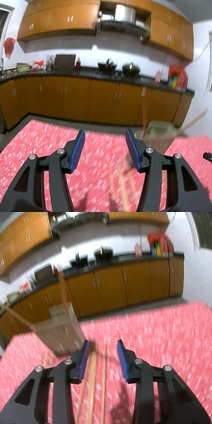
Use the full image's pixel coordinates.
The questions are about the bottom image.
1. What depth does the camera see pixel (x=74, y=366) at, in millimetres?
74 millimetres
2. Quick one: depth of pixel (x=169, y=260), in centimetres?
113.3 centimetres
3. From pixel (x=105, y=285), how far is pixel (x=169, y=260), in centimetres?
111.4 centimetres
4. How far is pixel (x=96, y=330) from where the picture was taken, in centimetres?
37.8 centimetres
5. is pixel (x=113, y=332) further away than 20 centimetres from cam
yes
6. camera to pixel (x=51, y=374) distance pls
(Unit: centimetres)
6.3 centimetres
